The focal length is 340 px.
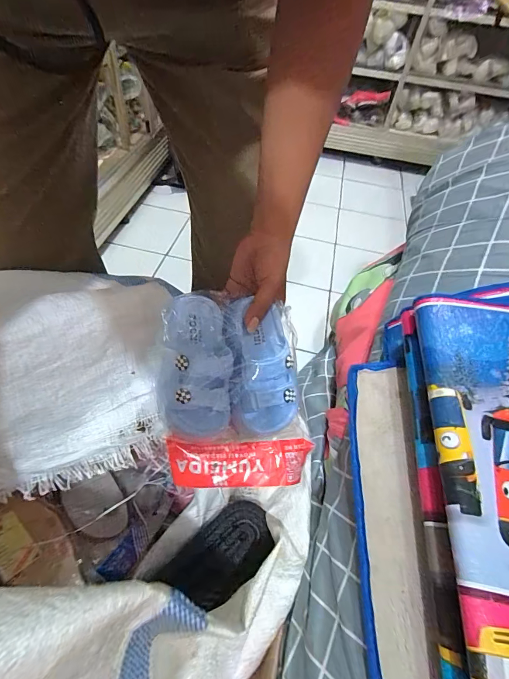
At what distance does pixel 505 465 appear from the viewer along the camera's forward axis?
0.271m

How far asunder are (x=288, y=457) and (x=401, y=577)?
0.145m

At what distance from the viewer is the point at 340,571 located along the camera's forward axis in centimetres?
31.6

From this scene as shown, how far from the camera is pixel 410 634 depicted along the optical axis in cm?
25.7

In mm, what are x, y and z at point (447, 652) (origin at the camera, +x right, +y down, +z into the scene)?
(132, 217, 228)

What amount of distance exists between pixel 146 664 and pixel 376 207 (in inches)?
77.28

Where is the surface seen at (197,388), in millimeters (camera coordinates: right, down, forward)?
(-60, 52, 345)

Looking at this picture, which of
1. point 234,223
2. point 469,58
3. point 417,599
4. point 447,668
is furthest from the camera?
point 469,58

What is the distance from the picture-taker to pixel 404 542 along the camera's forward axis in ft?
0.959

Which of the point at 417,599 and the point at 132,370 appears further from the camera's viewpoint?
the point at 132,370

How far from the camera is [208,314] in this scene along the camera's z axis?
0.392 metres

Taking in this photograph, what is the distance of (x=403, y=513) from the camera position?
0.305 metres

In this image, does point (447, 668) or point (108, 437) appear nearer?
point (447, 668)

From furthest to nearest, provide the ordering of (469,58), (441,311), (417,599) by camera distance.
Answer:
(469,58)
(441,311)
(417,599)

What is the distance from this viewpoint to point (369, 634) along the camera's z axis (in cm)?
26.2

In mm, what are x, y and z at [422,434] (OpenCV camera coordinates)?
(148, 87, 313)

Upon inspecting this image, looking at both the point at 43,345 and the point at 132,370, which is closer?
the point at 43,345

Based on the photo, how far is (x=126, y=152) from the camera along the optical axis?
132.4cm

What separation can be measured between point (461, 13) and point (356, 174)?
2.114ft

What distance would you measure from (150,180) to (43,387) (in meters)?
1.349

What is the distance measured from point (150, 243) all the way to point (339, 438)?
1.308 meters

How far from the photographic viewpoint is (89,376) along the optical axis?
0.414 meters

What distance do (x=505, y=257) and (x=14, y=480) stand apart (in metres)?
0.630
